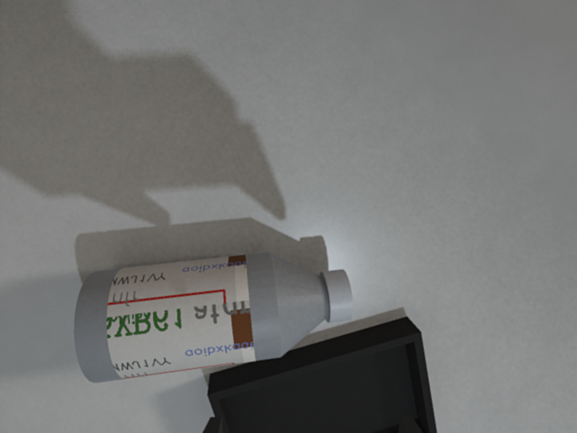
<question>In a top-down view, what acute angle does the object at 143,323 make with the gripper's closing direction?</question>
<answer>4 deg.</answer>
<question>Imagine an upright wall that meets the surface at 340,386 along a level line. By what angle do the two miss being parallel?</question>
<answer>90 deg.</answer>
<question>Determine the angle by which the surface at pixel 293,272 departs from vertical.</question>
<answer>16 deg.</answer>
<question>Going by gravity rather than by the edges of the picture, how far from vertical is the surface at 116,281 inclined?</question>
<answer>19 deg.</answer>
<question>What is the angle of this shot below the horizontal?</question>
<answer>75 deg.</answer>
